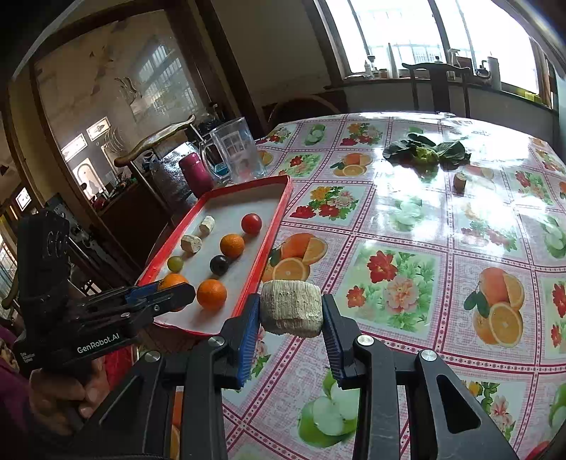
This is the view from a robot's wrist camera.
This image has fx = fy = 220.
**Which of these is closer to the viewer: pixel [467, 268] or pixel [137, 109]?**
pixel [467, 268]

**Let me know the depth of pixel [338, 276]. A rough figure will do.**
roughly 23cm

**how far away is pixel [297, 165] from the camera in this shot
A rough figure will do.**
roughly 47cm

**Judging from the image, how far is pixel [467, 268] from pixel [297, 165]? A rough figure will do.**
roughly 39cm

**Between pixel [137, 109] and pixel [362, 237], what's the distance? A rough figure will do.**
roughly 167cm

